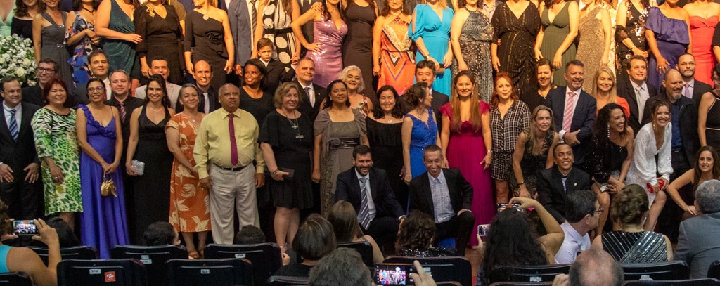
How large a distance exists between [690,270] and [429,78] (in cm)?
332

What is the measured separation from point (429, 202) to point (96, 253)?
228 centimetres

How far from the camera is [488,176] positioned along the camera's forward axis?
7700 mm

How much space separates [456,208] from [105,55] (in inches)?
125

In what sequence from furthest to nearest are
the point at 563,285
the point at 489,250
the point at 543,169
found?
the point at 543,169, the point at 489,250, the point at 563,285

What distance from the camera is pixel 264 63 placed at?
814 centimetres

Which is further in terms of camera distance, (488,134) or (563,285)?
(488,134)

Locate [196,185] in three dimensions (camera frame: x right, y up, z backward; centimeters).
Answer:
(-118, -30, -760)

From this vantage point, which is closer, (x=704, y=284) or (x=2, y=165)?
(x=704, y=284)

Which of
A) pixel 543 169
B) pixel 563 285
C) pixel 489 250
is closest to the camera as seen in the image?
pixel 563 285

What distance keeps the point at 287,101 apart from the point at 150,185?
123cm

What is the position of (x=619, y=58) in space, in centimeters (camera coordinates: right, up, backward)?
(218, 71, -834)

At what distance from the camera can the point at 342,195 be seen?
691 cm

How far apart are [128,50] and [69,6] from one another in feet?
2.51

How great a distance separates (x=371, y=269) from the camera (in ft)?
14.7

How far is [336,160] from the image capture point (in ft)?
24.1

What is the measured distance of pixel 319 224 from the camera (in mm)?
4630

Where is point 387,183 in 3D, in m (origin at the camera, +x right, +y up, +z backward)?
(0.19, -0.27, -6.90)

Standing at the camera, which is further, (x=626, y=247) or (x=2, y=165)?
(x=2, y=165)

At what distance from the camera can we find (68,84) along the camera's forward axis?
846cm

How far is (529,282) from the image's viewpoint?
4163 mm

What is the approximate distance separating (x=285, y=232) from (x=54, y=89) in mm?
1908

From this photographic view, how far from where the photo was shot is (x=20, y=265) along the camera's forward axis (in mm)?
4816
